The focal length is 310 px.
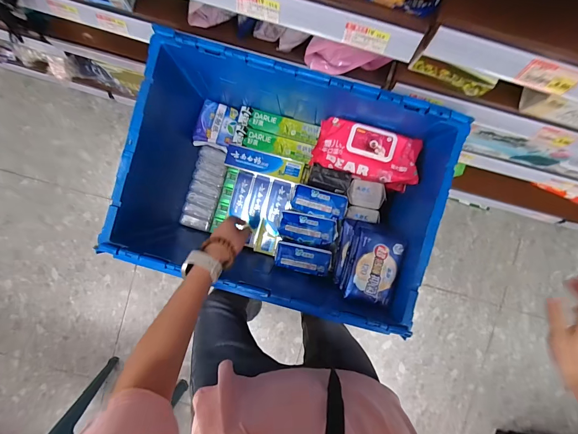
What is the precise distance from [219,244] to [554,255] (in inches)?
61.68

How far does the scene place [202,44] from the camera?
0.547 metres

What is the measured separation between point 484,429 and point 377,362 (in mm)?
569

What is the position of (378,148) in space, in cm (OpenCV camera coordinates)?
(18.5, -14.2, 64.8)

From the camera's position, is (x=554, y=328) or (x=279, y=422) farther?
(x=554, y=328)

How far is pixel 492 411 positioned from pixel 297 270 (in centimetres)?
134.9

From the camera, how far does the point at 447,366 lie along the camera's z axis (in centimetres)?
138.7

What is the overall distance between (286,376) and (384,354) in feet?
3.411

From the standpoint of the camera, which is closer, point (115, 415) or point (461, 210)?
point (115, 415)

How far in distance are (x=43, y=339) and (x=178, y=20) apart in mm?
1512

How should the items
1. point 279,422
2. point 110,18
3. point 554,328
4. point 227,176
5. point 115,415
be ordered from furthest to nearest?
point 227,176 → point 110,18 → point 554,328 → point 279,422 → point 115,415

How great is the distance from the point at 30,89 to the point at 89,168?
38.9cm

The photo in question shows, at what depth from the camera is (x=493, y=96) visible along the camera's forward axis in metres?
0.589

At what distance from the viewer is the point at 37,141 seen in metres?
1.378

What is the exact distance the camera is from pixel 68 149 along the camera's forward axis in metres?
1.297

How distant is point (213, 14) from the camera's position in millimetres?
575

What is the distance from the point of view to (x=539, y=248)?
1382 mm

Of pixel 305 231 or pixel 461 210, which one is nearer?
pixel 305 231

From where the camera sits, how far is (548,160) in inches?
31.41

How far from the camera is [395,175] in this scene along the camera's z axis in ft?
2.106

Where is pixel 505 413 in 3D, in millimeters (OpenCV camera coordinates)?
(972, 880, 1403)

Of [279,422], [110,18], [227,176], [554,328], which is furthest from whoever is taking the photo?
[227,176]

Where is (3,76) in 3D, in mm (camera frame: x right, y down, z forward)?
(-1129, -556, 1236)
